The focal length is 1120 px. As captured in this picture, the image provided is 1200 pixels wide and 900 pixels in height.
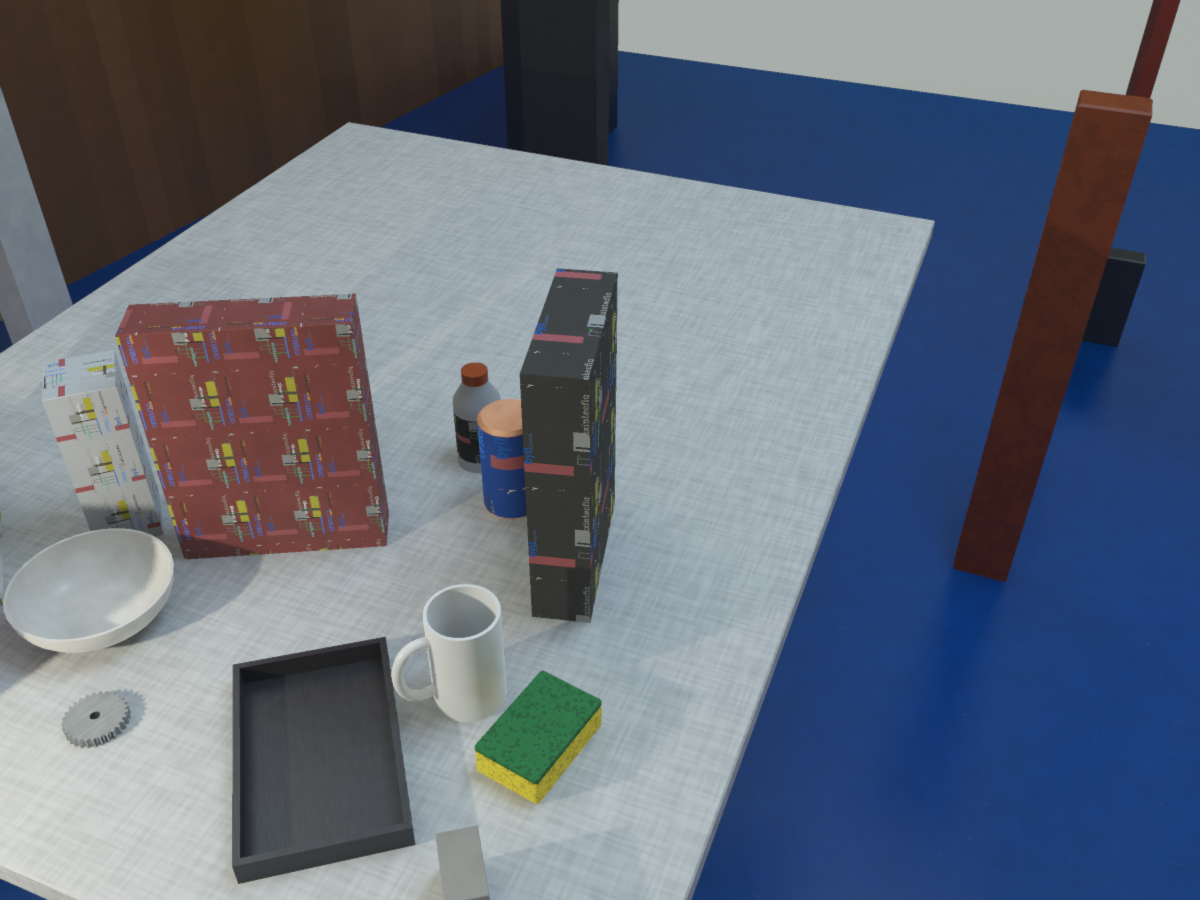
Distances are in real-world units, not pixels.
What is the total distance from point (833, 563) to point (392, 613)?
63.20 inches

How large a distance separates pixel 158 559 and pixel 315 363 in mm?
282

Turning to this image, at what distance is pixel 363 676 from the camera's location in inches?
41.61

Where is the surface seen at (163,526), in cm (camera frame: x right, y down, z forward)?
(-47.8, 8.4, 122.7)

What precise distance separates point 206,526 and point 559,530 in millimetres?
388

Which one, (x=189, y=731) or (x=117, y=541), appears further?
(x=117, y=541)

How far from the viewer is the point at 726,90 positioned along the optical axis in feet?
16.037

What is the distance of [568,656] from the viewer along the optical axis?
108.1 centimetres

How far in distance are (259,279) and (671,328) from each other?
618mm

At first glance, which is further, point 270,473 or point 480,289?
point 480,289

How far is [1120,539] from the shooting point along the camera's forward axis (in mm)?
2612

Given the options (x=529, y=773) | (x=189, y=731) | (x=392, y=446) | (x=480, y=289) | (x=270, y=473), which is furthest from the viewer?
(x=480, y=289)

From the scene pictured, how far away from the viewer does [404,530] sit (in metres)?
1.223

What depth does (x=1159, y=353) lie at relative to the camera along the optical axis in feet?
10.625

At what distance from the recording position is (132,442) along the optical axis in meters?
1.138

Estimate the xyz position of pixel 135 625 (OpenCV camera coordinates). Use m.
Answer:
(-0.439, 0.166, 1.058)

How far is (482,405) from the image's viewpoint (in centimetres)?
124.7
